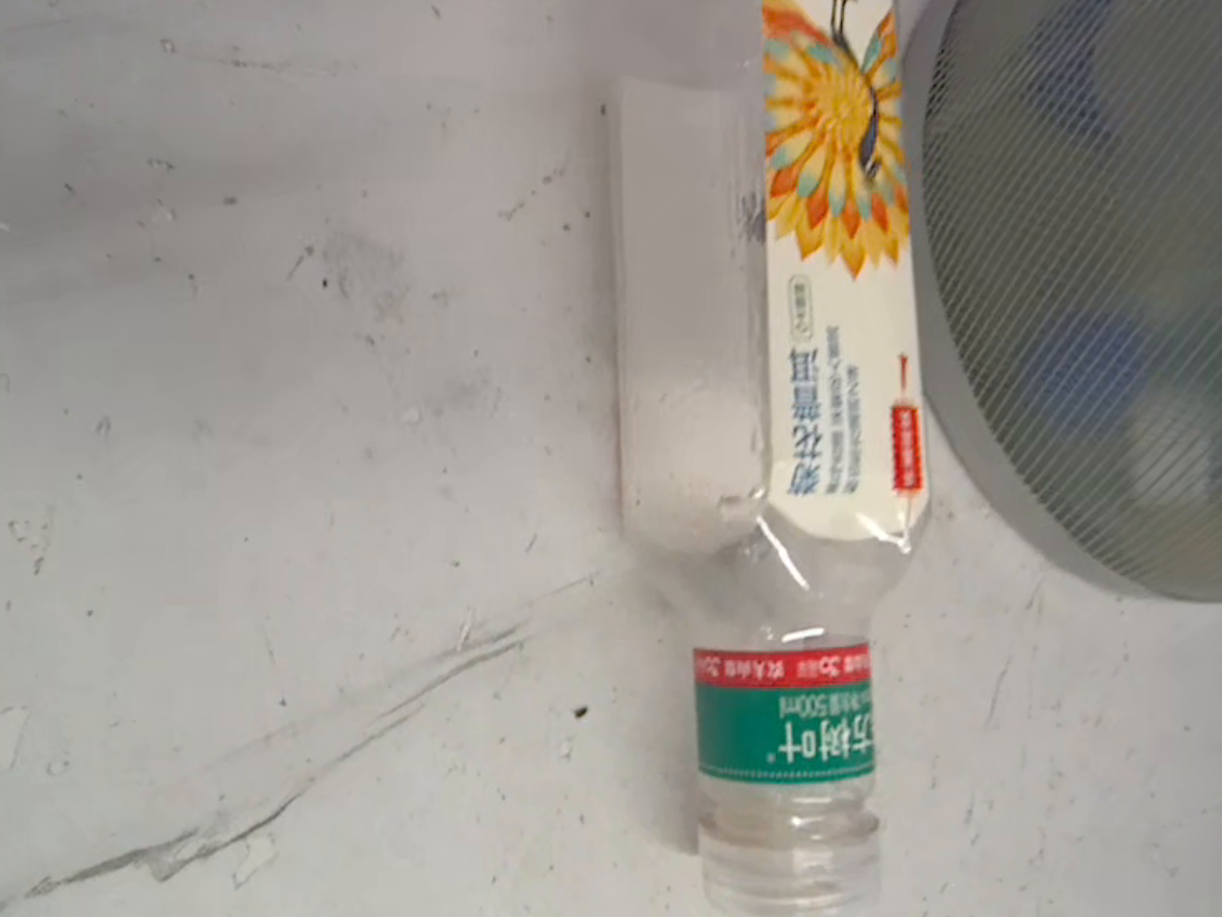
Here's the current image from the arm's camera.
Should the sunflower label at (829, 40) be moved right or left so that it lands in the horizontal middle of the photo?
left
Assuming the sunflower label at (829, 40) stays put, should the green-white label at (775, 710) be carried down or up in the picture to reach it?
up
